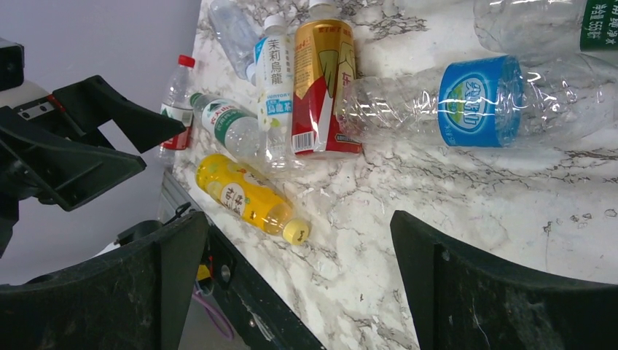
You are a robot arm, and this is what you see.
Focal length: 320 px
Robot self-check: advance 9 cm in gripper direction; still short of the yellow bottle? Yes.
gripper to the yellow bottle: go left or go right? Left.
